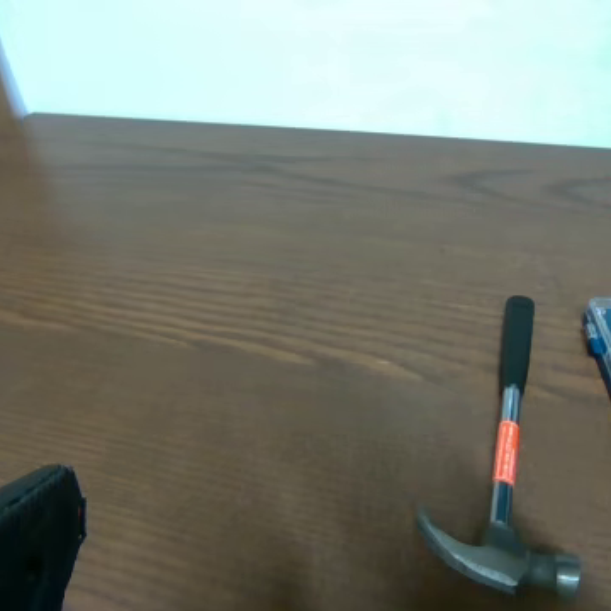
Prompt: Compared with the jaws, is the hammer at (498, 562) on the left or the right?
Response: Confirmed: right.

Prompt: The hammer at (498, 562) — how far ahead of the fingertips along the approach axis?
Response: Roughly 0.08 m.

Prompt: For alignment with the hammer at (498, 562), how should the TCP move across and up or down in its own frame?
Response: Go 0.06 m to the right and 0.11 m down.

